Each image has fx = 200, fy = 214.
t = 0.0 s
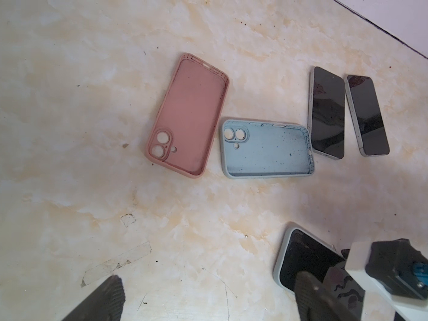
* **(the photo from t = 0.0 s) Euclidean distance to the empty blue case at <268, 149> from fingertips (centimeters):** 23.2
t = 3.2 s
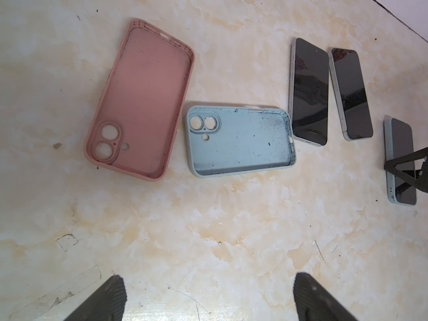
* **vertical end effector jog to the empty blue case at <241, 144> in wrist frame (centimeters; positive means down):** -0.5
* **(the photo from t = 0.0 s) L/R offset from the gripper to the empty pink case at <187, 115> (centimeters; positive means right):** -2.3
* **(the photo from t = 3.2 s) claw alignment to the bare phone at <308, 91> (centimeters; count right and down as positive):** [+15.2, -5.4]
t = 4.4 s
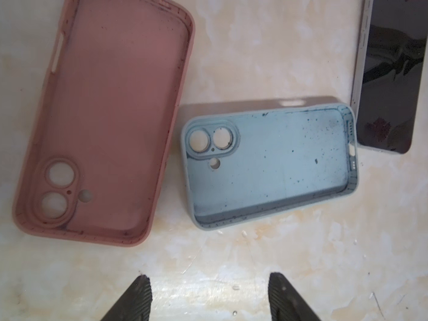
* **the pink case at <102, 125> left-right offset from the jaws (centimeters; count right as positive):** -6.5
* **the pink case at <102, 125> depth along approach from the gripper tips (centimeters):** 6.6
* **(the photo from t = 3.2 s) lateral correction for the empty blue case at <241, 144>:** right
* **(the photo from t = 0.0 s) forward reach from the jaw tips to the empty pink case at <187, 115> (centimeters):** 20.3
